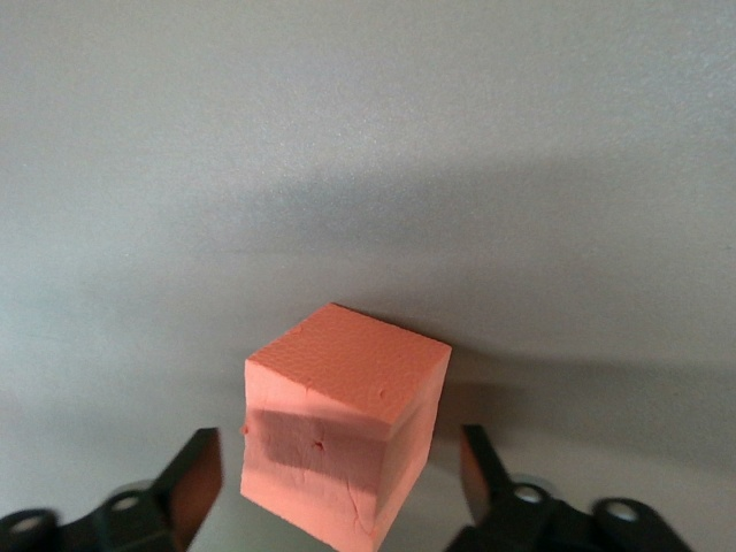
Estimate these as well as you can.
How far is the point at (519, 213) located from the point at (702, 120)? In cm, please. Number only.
6.0
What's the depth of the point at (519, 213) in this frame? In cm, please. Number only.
16.3
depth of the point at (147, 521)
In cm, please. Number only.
10.0
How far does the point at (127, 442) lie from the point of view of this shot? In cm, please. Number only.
31.3
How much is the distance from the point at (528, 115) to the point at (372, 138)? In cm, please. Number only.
6.1
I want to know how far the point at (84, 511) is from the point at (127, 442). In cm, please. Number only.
11.5
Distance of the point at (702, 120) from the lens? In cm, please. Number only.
13.3
